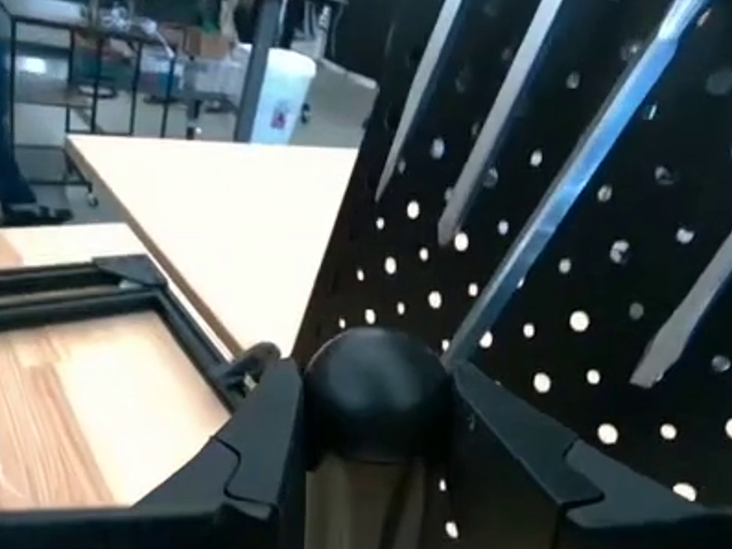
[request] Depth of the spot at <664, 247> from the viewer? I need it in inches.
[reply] 6.9
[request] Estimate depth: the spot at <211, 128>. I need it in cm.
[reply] 324.2
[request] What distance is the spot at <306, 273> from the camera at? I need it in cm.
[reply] 80.3
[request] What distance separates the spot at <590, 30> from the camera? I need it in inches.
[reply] 7.2
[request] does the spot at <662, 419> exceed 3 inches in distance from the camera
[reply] yes
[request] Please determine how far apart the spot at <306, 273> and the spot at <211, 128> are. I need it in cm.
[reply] 268.2
